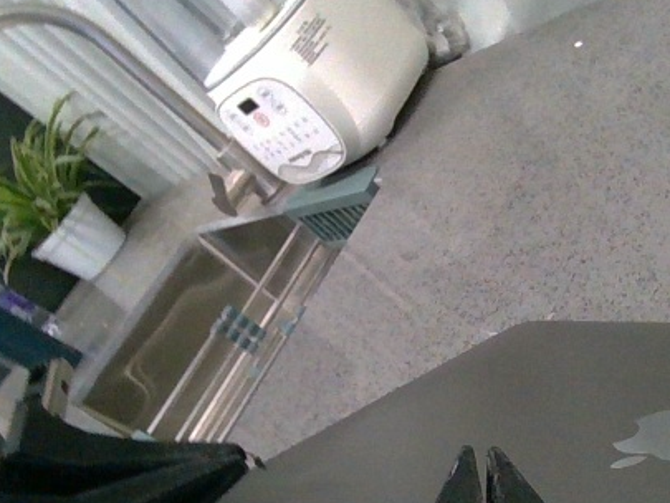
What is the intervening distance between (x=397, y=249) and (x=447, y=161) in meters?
0.103

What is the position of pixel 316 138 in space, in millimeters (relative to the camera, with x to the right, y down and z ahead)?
(-18, -121, 732)

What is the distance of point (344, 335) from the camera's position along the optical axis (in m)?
0.556

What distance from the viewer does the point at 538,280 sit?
409 millimetres

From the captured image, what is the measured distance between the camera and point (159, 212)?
1.571 m

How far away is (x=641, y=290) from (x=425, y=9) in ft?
1.801

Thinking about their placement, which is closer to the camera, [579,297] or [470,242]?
[579,297]

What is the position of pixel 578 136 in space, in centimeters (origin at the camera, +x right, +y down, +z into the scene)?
(18.1, -8.6, 48.2)

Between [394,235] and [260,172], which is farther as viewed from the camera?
[260,172]

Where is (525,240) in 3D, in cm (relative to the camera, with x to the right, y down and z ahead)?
(13.2, -0.8, 44.8)

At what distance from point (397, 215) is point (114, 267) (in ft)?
3.513

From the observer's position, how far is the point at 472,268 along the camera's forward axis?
47.5 centimetres

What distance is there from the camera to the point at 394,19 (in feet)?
2.482

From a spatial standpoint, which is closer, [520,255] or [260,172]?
[520,255]

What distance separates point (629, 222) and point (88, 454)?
312mm

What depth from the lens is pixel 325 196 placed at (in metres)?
0.791

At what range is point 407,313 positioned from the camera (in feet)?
1.648

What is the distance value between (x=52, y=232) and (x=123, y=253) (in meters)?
0.156

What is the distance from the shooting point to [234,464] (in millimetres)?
248

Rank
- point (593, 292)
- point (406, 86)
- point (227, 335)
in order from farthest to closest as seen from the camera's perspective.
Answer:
point (227, 335) → point (406, 86) → point (593, 292)

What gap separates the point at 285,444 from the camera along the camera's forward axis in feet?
1.674

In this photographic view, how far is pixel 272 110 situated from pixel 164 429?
37.0cm

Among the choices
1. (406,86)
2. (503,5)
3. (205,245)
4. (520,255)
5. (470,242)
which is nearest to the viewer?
(520,255)
